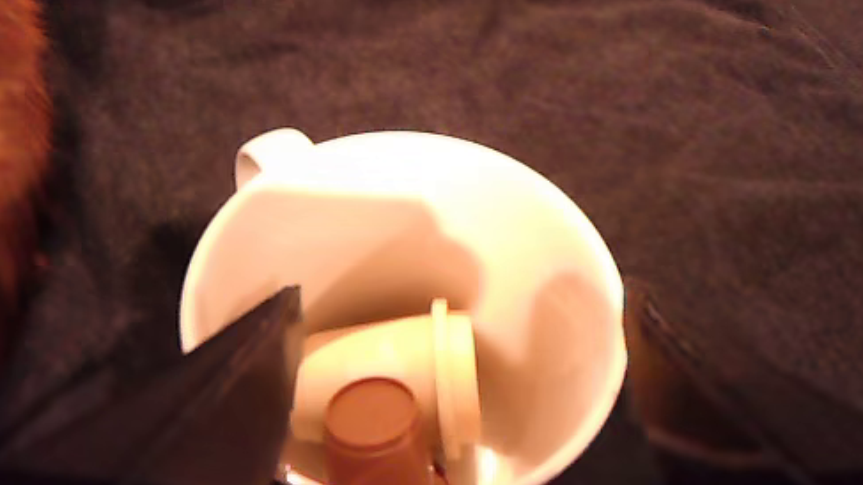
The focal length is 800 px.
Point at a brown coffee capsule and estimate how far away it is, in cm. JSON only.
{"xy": [376, 450], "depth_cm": 15.1}
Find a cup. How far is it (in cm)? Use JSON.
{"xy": [383, 222], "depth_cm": 18.2}
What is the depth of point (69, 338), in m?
0.216
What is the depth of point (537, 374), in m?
0.171
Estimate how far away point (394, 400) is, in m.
0.162
